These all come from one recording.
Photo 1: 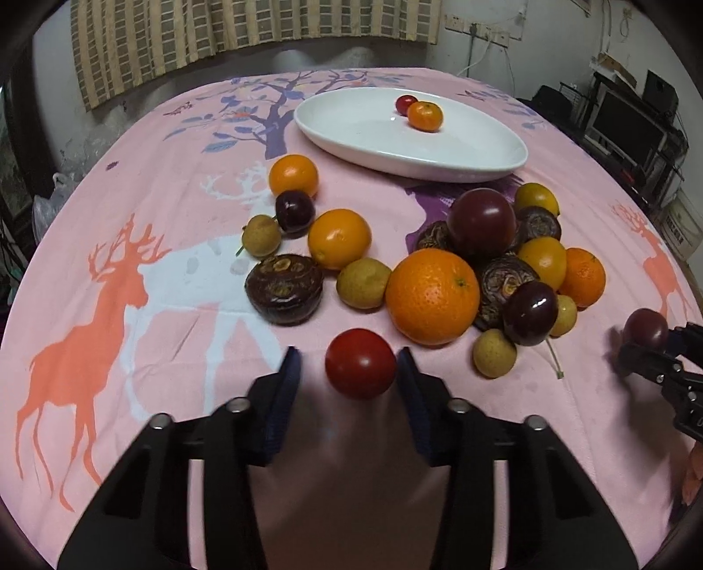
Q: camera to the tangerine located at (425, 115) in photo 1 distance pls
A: ~25.6 cm.
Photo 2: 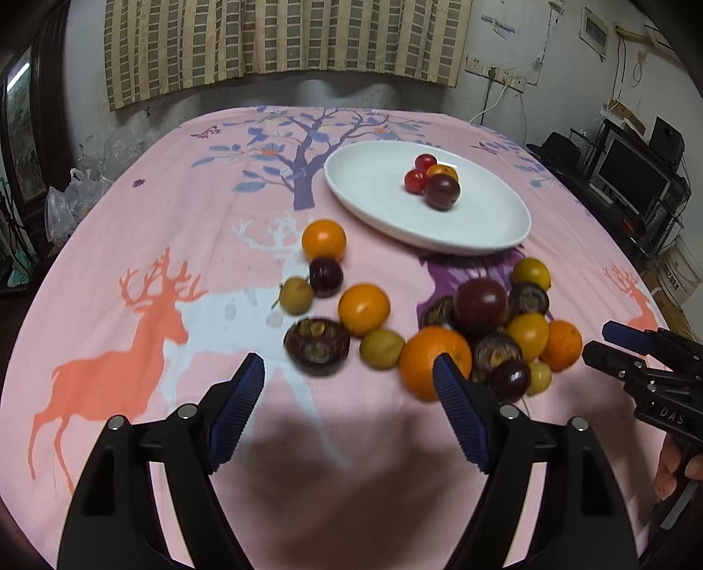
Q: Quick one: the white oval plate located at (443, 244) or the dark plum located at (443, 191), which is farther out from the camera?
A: The dark plum.
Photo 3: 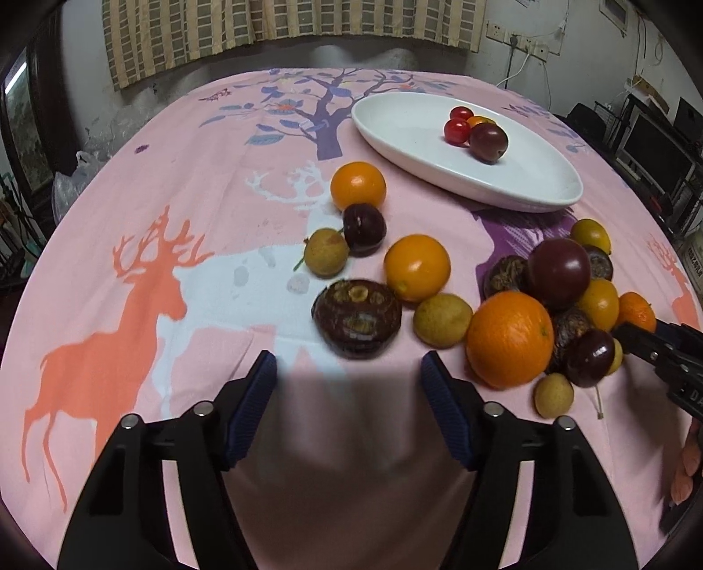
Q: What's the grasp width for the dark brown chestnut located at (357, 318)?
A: ~3.9 cm.
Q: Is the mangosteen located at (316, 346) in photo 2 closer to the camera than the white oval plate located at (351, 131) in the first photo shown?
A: Yes.
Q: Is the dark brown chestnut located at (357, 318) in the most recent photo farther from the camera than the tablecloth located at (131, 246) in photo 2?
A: No.
